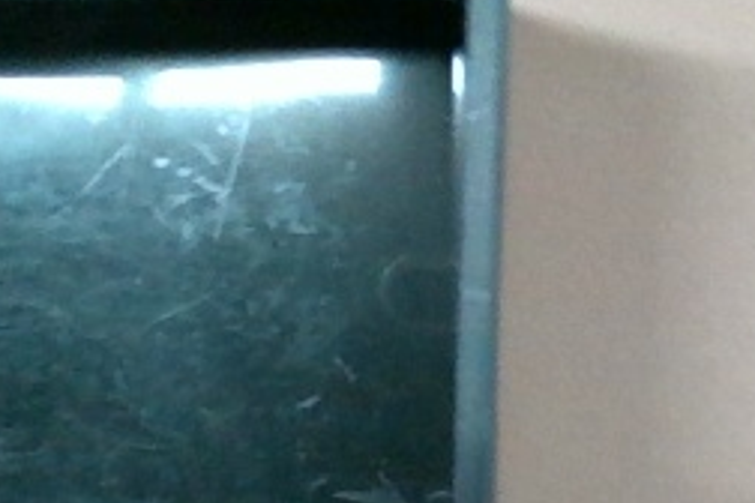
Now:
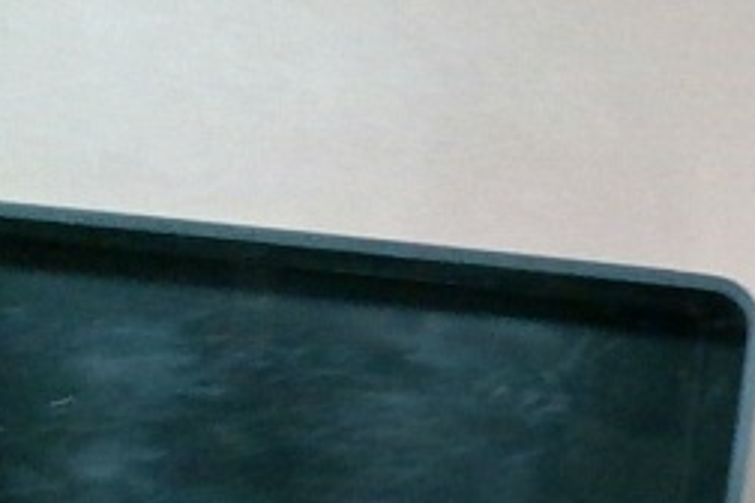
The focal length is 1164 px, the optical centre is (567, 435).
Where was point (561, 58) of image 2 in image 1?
out of view
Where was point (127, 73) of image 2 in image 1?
out of view
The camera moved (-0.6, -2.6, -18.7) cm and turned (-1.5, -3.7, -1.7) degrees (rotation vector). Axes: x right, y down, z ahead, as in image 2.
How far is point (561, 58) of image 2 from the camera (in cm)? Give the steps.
Match in image 1: out of view, so can't triangulate
Depth: about 39.2 cm
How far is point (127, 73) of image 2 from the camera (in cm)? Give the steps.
Match in image 1: out of view, so can't triangulate
Depth: about 40.4 cm
